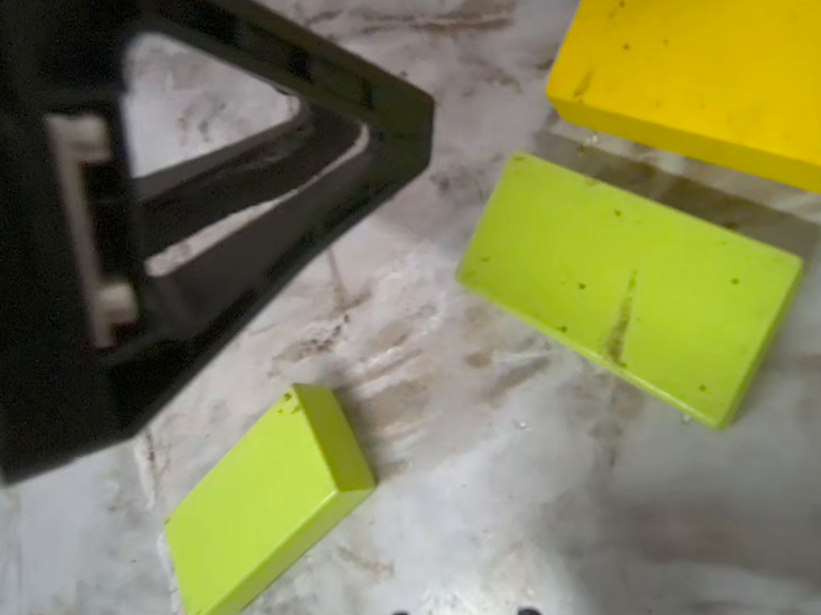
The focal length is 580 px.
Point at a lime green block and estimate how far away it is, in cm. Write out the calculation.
Pixel: (657, 293)
Edges: (484, 211), (766, 347)
Apparent size = √((766 − 484)² + (347 − 211)²) = 313 px
Physical size ≈ 5.9 cm
Depth = focal length × physical size / apparent size = 580 × 5.9 / 313 = 10.9 cm
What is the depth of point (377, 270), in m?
0.156
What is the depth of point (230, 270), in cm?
9.7
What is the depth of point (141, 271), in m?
0.081
